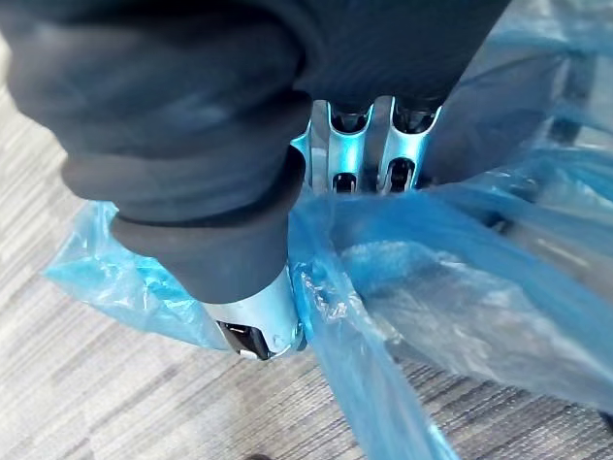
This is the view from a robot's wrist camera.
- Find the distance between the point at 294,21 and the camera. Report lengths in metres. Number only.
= 0.046
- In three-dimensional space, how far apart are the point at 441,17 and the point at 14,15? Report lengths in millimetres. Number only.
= 63
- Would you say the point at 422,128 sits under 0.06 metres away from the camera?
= nope
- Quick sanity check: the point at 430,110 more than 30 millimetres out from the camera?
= yep
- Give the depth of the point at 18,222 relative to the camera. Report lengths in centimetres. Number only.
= 71.6
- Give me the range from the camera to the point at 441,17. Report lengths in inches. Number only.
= 2.1
